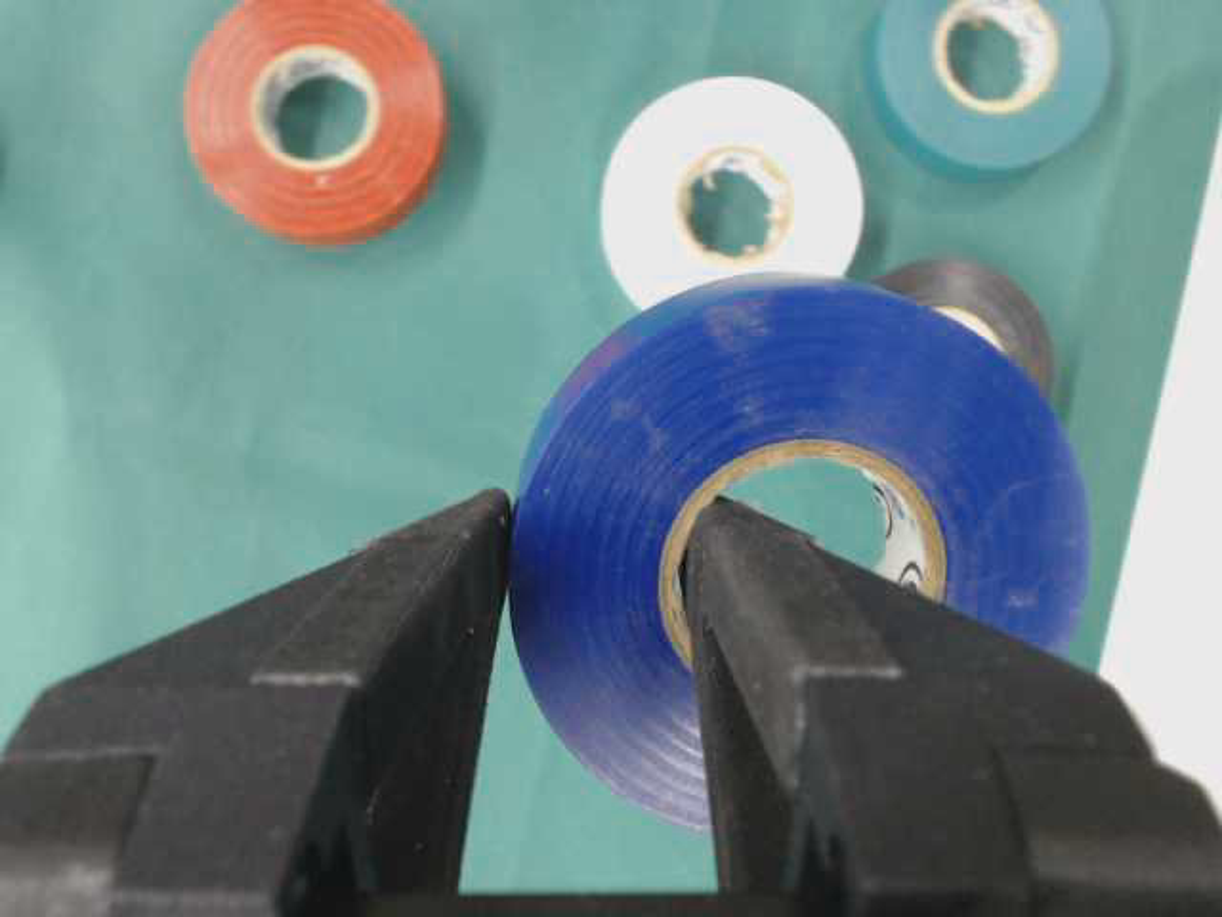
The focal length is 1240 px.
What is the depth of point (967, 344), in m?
0.145
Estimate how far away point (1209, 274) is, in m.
0.338
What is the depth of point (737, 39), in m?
0.370
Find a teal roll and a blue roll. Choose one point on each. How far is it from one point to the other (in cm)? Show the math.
Teal roll: at (974, 138), depth ~ 35.6 cm
Blue roll: at (757, 367), depth ~ 14.2 cm
Gap in the image plane ~ 12.3 cm
Depth gap = 35.6 - 14.2 = 21.4 cm
Straight-line distance = sqrt(gap in the image plane**2 + depth gap**2) = sqrt(12.3**2 + 21.4**2) = 24.7 cm
